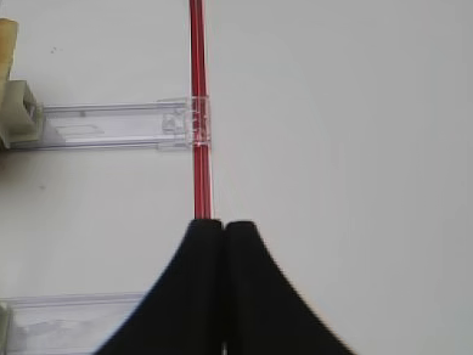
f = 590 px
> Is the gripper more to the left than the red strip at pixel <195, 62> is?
No
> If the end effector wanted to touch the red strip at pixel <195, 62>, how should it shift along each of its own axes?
Left 2.0 cm; down 6.1 cm; forward 32.4 cm
